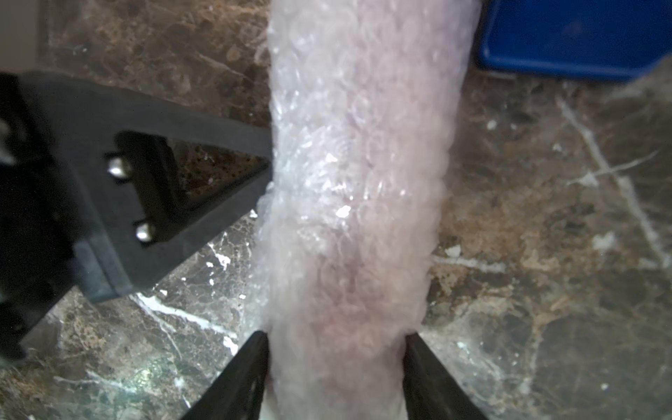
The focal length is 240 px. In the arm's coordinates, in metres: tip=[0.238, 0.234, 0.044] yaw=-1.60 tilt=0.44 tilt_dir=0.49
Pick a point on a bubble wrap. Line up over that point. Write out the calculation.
Bubble wrap: at (369, 62)
Spot straight below the gripper: (351, 300)
Offset right in the image ≈ 0.013 m
Offset up in the image ≈ 0.092 m
Image right, in the arm's axes = (cos(yaw), sin(yaw)) = (cos(-1.60), sin(-1.60)) = (-0.029, -1.000)
Image up, in the arm's axes = (-sin(yaw), cos(yaw)) = (1.000, -0.029)
Move = offset right * image right + offset up * image up = 0.013 * (-0.029, -1.000) + 0.092 * (1.000, -0.029) = (0.092, -0.016) m
Goal = tip + move = (0.238, 0.234) + (0.092, -0.016) = (0.330, 0.218) m
Length of the move = sqrt(0.092^2 + (-0.016)^2) = 0.093 m
Lined up already (within 0.02 m)? 0.093 >= 0.02, so no
